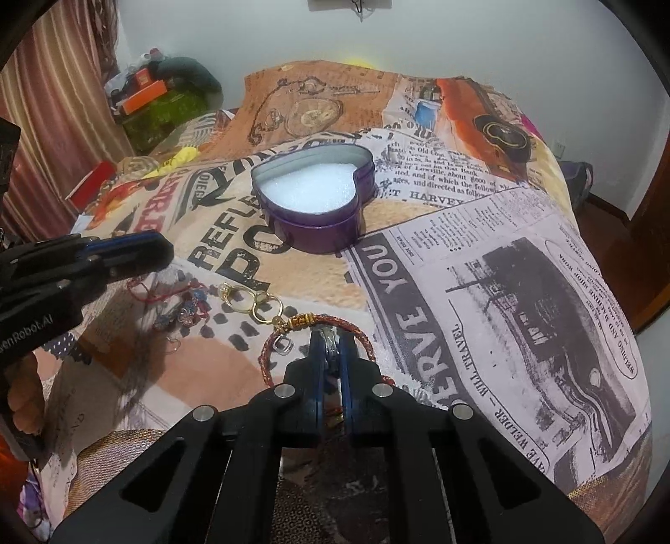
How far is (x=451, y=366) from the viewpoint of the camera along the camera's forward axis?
11.3 centimetres

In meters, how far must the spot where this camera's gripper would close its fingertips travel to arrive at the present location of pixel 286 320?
0.03

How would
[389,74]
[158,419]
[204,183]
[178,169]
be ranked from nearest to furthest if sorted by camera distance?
[158,419] < [204,183] < [178,169] < [389,74]

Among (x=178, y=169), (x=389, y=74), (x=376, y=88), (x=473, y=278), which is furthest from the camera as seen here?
(x=389, y=74)

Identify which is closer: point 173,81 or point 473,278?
point 473,278

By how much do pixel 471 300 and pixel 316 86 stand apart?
1.929 ft

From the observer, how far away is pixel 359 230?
0.585 feet

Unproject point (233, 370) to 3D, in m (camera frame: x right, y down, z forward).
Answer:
(-0.048, 0.048, 0.121)

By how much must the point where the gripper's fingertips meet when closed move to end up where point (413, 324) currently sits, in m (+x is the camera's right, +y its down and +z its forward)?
(0.045, -0.011, 0.001)

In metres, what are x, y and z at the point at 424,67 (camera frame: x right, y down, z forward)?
(0.490, -1.043, 0.905)

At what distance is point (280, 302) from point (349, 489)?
4.33 inches

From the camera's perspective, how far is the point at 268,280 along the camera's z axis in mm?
168

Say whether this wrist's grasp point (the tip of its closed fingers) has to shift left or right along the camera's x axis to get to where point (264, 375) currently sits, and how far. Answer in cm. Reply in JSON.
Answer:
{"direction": "left", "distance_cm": 3.3}

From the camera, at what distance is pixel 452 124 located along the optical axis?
435 mm

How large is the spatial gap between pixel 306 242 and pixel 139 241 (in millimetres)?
107

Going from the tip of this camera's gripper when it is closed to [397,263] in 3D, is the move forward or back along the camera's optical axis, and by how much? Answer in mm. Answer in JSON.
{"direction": "forward", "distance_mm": 31}

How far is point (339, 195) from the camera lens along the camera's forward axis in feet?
0.58

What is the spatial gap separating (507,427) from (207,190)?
0.34 meters

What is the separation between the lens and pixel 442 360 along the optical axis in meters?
0.12

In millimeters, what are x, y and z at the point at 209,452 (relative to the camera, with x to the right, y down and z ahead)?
(-32, 48, 53)

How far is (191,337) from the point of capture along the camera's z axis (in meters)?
0.13

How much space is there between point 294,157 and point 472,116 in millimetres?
512

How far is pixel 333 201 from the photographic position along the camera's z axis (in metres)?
0.18

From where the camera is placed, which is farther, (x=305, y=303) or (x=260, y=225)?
(x=260, y=225)

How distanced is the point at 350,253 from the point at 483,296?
90 millimetres

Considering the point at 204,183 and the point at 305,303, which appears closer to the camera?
the point at 305,303

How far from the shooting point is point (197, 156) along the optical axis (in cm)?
49.9
